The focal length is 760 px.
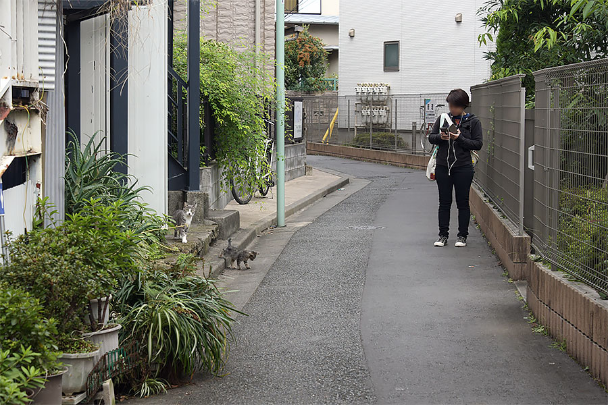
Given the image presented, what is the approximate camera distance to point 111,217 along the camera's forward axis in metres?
4.96

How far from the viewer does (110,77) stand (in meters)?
8.11

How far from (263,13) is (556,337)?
46.4 feet

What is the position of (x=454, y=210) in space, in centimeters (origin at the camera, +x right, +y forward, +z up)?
(266, 1347, -15)

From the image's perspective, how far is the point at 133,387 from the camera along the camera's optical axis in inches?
191

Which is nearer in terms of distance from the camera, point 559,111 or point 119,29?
point 559,111

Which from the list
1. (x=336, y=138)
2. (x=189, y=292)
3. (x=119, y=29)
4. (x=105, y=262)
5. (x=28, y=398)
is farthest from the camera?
(x=336, y=138)

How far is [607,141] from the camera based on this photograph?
4.99 metres

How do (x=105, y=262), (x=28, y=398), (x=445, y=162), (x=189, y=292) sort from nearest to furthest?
(x=28, y=398) < (x=105, y=262) < (x=189, y=292) < (x=445, y=162)

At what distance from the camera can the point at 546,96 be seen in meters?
6.47

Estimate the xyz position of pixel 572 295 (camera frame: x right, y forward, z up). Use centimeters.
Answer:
(191, 541, -66)

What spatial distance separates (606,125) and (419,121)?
23.0 meters

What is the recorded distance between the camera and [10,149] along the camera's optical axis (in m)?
5.03

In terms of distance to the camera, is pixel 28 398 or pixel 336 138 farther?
pixel 336 138

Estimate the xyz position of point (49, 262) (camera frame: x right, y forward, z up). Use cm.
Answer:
(-146, 439, -34)

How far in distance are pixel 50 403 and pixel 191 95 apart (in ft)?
21.0

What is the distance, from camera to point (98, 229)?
493cm

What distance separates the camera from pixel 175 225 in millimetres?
8648

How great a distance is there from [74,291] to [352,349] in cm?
225

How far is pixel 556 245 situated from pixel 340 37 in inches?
1113

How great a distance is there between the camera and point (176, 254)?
24.6ft

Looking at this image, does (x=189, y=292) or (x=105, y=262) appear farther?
(x=189, y=292)

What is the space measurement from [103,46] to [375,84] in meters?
24.7
